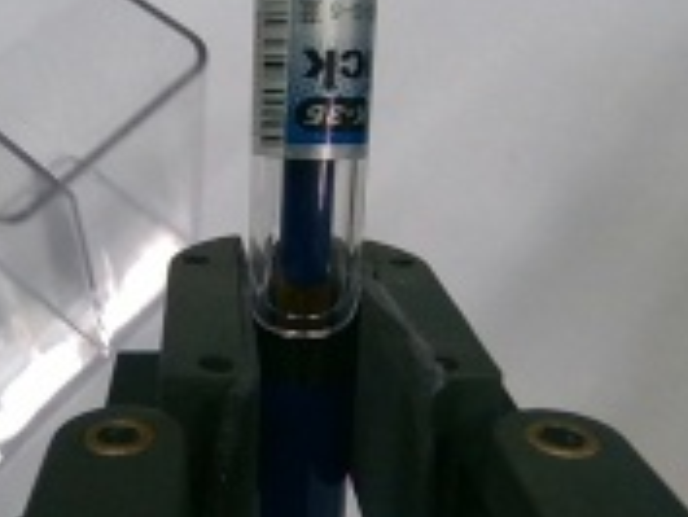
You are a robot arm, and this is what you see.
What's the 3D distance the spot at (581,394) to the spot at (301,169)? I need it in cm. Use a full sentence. The distance separating the spot at (581,394) and the spot at (301,169) is roughly 17.6 centimeters.
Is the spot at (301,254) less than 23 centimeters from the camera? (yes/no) yes
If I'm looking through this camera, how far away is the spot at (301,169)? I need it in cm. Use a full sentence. In camera coordinates, the spot at (301,169) has a depth of 9.4 centimeters.
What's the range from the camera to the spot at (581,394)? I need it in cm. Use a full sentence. Looking through the camera, the spot at (581,394) is about 24.8 centimeters away.
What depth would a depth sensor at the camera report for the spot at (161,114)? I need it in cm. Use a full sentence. Along the camera's viewing axis, the spot at (161,114) is 17.0 centimeters out.
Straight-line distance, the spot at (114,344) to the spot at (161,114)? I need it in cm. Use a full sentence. The distance separating the spot at (114,344) and the spot at (161,114) is roughly 8.4 centimeters.
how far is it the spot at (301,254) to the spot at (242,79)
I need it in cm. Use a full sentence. In the real scene, the spot at (301,254) and the spot at (242,79) are separated by 20.1 centimeters, point to point.
